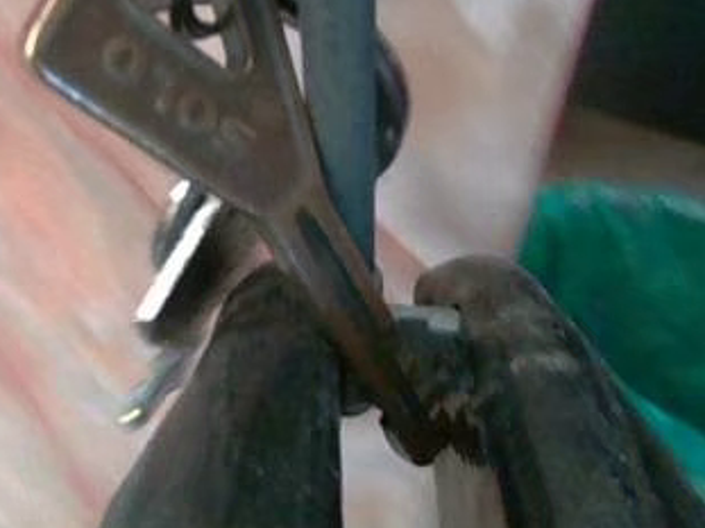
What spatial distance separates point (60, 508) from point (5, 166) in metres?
0.242

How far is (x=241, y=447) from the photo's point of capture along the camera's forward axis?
64 mm

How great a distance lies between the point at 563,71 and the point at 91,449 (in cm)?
26.7

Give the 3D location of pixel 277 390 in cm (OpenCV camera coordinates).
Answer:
(-0.6, 1.0, 7.0)

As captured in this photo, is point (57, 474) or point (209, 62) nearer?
point (209, 62)

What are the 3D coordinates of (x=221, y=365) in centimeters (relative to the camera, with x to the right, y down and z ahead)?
(-1.0, 0.8, 7.1)

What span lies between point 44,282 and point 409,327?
224mm

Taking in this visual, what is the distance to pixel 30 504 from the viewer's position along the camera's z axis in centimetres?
44.7

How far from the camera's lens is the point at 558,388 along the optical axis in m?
0.070

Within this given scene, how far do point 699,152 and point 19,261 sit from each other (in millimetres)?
807

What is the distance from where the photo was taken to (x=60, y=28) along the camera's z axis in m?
0.071

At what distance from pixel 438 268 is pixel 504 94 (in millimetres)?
99

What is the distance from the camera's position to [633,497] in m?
0.063

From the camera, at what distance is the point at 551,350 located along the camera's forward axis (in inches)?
2.94

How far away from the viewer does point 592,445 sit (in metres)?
0.066

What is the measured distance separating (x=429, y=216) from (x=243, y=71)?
13.9 cm

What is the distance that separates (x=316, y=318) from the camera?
7.9cm

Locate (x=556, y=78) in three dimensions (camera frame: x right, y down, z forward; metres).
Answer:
(0.039, -0.036, 0.176)

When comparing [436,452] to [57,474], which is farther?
[57,474]

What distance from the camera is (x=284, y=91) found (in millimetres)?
77
